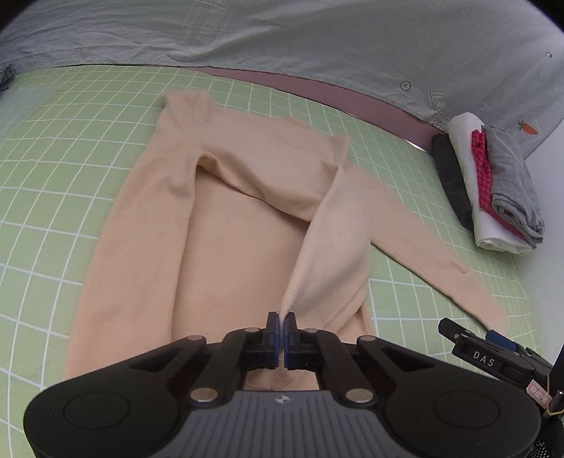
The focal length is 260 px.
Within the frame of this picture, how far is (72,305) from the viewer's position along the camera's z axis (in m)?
0.163

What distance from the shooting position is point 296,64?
432 millimetres

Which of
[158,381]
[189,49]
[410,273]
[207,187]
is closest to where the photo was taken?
[158,381]

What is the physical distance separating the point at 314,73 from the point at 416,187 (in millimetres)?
315

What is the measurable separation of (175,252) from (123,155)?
0.530 ft

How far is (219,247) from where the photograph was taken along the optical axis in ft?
0.767

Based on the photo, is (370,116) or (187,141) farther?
(370,116)

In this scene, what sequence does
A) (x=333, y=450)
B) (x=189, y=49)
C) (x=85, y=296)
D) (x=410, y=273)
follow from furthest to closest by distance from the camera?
1. (x=189, y=49)
2. (x=410, y=273)
3. (x=85, y=296)
4. (x=333, y=450)

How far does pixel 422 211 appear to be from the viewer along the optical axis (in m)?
0.414

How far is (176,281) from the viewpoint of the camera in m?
0.191

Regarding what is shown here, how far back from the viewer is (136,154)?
0.260m

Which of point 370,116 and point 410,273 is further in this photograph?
point 370,116

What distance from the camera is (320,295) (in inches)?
7.14

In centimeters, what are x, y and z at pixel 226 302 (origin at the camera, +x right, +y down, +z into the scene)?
(-4.5, 3.7, 21.0)

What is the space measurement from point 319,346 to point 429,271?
312mm

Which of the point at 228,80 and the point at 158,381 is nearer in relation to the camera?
the point at 158,381

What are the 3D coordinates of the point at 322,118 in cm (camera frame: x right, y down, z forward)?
(7.9, -26.7, 45.3)

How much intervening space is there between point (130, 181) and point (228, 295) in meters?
0.151

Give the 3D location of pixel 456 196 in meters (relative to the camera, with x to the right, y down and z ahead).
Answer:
(0.378, -0.130, 0.466)

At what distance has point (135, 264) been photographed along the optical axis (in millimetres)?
186

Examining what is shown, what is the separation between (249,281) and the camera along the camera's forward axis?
0.746 ft

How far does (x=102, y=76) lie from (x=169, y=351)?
1.767 feet

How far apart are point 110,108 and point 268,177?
27.7 cm
